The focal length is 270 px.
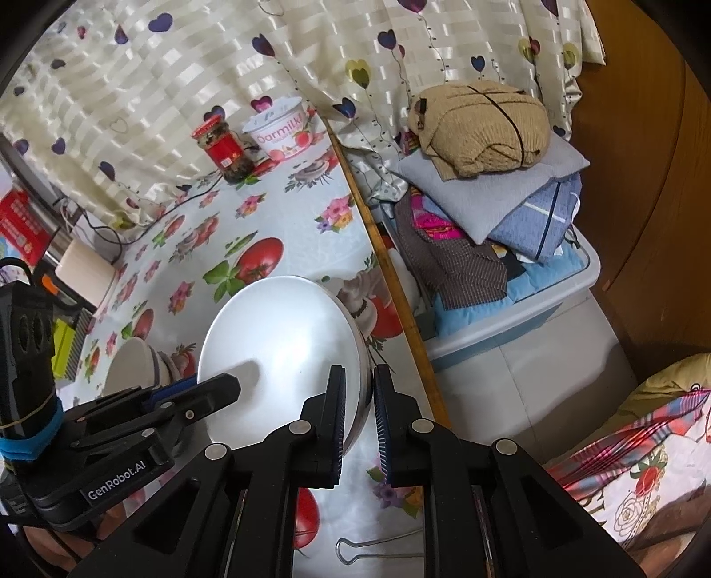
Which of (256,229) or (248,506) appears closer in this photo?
(248,506)

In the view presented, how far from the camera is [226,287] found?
11.50 inches

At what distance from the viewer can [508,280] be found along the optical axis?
486 mm

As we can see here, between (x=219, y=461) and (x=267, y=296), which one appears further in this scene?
(x=267, y=296)

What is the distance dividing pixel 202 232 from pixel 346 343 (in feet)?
1.23

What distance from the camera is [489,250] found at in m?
0.50

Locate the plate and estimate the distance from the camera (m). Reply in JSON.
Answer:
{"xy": [276, 338], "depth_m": 0.172}

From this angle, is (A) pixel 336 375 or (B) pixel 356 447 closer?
(A) pixel 336 375

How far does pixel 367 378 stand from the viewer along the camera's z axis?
0.12 meters

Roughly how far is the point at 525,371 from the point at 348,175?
30.37 inches

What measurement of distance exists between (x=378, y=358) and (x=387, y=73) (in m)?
0.54

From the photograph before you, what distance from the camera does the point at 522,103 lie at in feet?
1.12

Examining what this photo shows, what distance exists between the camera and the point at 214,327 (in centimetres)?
15.7

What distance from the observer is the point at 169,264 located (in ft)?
1.29

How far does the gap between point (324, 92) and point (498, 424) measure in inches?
36.55

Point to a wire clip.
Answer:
(340, 548)

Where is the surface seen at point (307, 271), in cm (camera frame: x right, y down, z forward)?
(-4.5, -2.9, 25.6)

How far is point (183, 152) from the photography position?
46.8 centimetres

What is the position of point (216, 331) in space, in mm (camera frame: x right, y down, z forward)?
(-88, 18, 158)
